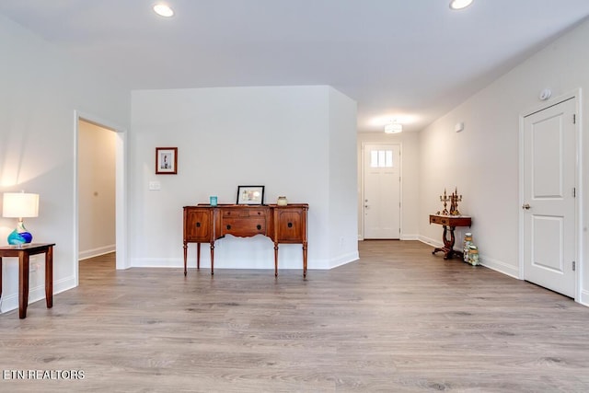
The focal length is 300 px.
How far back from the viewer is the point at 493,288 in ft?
10.4

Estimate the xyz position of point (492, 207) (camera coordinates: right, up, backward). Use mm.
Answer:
(2701, -150, -4105)

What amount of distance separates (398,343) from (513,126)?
126 inches

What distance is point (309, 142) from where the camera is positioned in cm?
419

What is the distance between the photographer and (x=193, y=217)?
3777mm

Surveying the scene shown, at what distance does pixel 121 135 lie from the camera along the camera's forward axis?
4.18 metres

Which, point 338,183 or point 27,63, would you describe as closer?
point 27,63

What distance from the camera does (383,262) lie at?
4492mm

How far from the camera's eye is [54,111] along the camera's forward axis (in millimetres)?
3053

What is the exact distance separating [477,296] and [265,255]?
2.51m

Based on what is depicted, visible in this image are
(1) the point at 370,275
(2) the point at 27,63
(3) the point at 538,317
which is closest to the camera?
(3) the point at 538,317

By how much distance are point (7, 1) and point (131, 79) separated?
5.18 feet

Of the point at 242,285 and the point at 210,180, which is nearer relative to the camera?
the point at 242,285

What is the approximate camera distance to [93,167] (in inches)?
202

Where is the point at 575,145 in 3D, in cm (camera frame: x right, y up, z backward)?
(259, 47, -278)

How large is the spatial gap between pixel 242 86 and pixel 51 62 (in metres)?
2.09

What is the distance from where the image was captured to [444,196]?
17.7 feet

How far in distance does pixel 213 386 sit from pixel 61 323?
61.0 inches

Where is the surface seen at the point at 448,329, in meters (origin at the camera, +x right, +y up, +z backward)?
(1.10, -0.95, -2.15)

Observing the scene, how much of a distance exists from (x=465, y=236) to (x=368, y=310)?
2.98 metres

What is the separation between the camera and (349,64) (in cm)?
350

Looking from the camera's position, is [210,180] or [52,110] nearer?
[52,110]

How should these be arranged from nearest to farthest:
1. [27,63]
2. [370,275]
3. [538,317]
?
[538,317]
[27,63]
[370,275]
